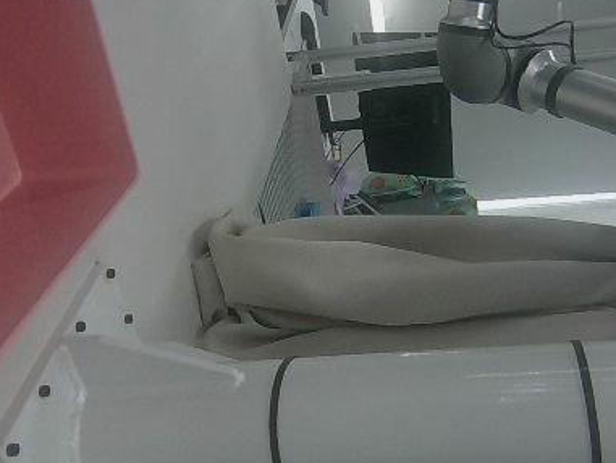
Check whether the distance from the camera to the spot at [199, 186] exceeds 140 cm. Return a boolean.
false
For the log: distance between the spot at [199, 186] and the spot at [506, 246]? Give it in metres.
0.454 m
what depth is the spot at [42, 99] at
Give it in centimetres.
60.7 cm
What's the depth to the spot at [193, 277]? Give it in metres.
1.036 m
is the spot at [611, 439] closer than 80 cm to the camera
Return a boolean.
true
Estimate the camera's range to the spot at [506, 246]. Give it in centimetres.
106.0 cm
